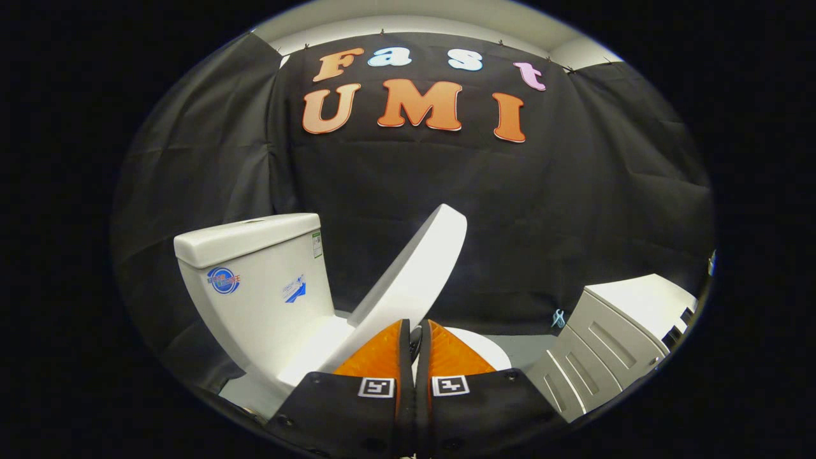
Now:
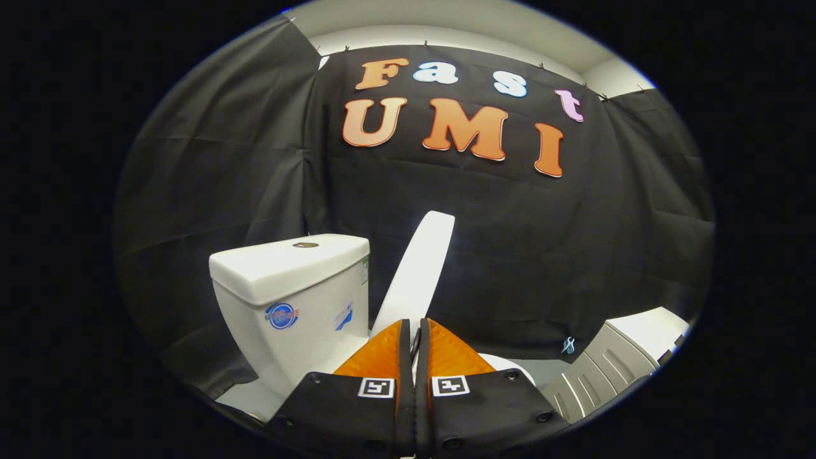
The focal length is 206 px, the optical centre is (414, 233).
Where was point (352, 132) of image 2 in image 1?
[311, 121]
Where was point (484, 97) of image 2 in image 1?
[438, 74]
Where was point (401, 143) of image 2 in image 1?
[358, 124]
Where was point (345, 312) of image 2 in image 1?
[296, 284]
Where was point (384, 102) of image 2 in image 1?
[339, 89]
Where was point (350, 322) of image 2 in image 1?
[304, 295]
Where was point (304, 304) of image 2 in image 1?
[245, 270]
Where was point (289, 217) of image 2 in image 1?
[259, 209]
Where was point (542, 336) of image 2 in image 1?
[527, 309]
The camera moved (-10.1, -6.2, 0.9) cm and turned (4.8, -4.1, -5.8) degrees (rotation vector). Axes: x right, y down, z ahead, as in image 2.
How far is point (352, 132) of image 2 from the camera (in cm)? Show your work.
Match in image 1: (311, 121)
Lens distortion: too large to triangulate
Depth by eye ≈ 98.4 cm
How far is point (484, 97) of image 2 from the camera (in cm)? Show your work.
Match in image 1: (438, 74)
Lens distortion: too large to triangulate
Depth by eye ≈ 82.1 cm
